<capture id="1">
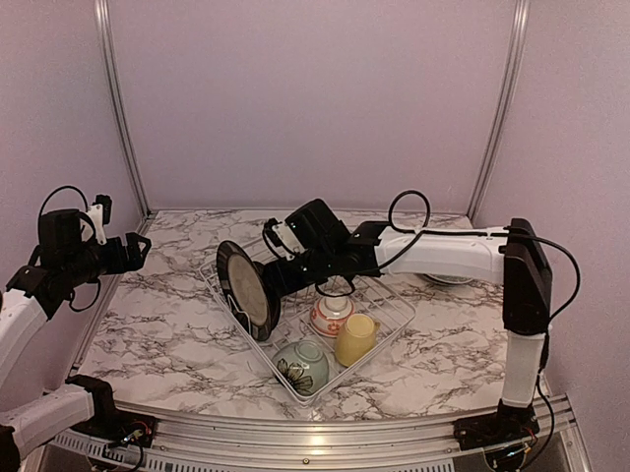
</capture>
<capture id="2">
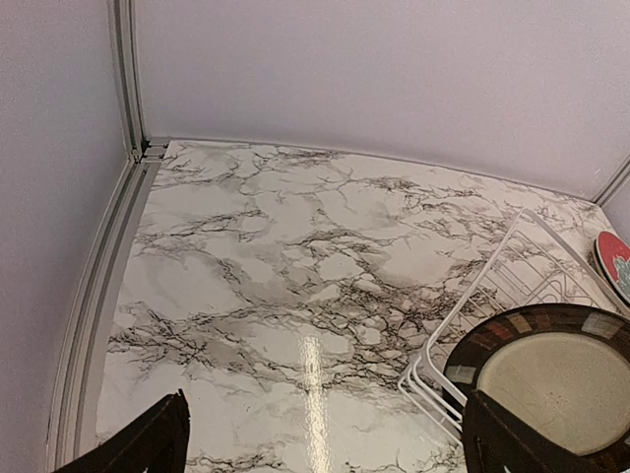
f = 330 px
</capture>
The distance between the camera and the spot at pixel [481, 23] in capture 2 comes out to 0.406 meters.
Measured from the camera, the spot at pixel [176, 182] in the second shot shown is 0.453 meters away.
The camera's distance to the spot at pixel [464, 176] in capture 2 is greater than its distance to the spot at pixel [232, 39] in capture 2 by 0.204 meters.
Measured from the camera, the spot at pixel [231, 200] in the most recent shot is 0.451 meters away.
